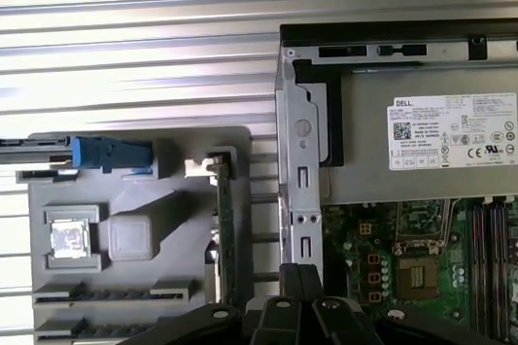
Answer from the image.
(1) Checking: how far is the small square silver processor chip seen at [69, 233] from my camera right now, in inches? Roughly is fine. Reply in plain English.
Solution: The small square silver processor chip seen at [69, 233] appears at a camera distance of 14 inches.
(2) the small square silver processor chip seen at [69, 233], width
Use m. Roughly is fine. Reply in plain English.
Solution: The estimated width of the small square silver processor chip seen at [69, 233] is 0.04 metres.
